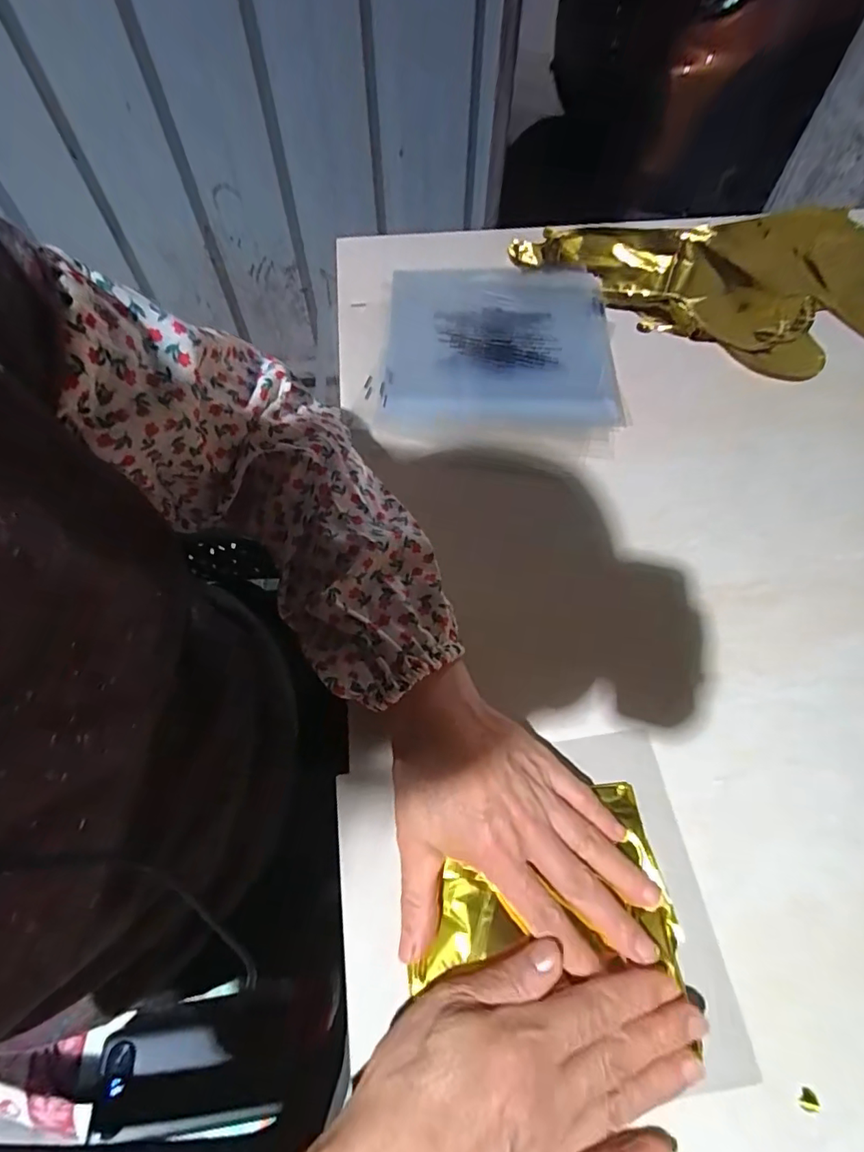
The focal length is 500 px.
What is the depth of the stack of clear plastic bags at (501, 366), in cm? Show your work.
Edge pixels: (381, 358), (614, 360)
Actual size: about 22.0 cm
Size in the image = sqrt((614 - 381)^2 + (360 - 358)^2) = 233 px
Distance = focal length * actual size / size in the image = 500 * 22.0 / 233 = 47.2 cm
